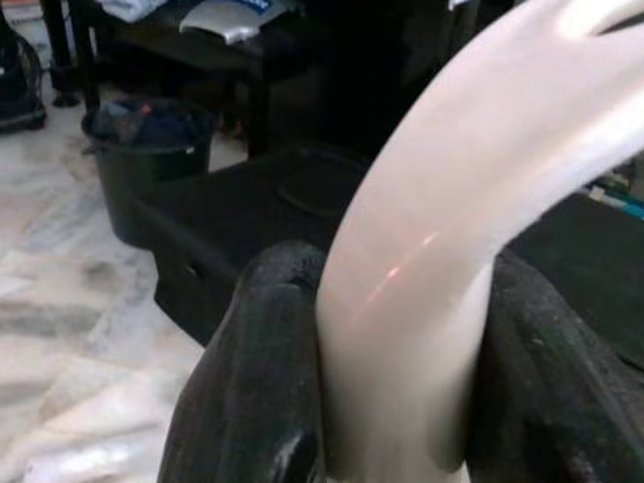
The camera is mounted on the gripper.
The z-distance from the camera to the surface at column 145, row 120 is 46.5 in.
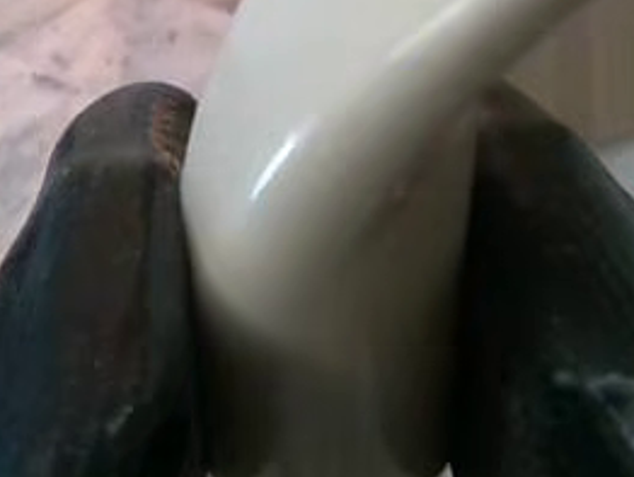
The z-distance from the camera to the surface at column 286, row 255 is 2.5 in.
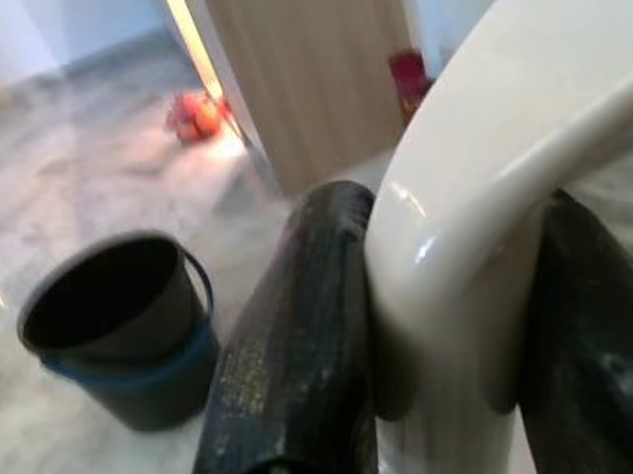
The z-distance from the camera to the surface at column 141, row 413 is 39.9 in.
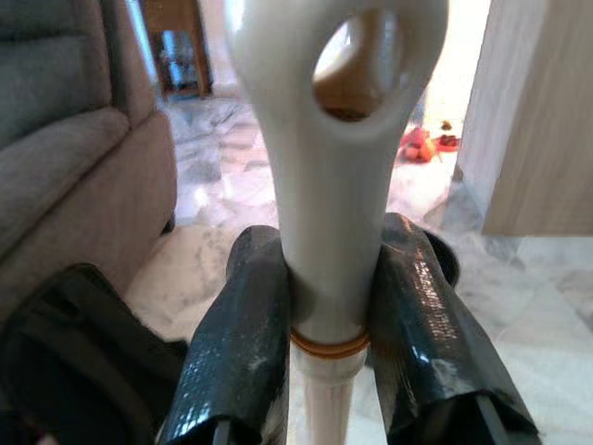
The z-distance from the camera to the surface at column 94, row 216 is 34.5 in.
